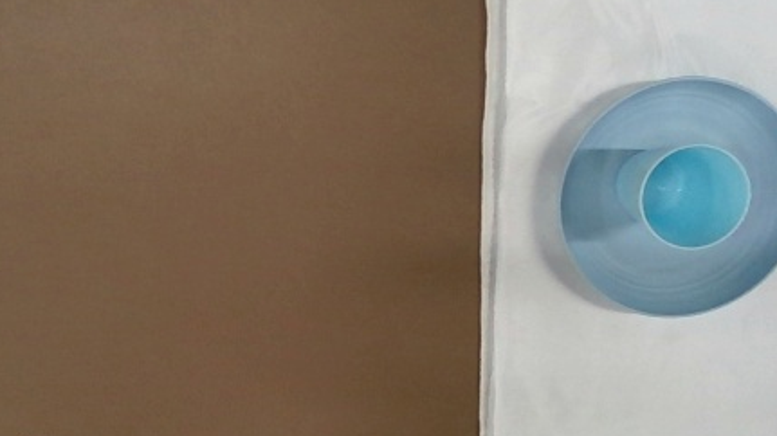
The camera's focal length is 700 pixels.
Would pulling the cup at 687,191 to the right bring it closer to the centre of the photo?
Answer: no
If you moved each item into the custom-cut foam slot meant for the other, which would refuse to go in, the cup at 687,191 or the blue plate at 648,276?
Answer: the blue plate
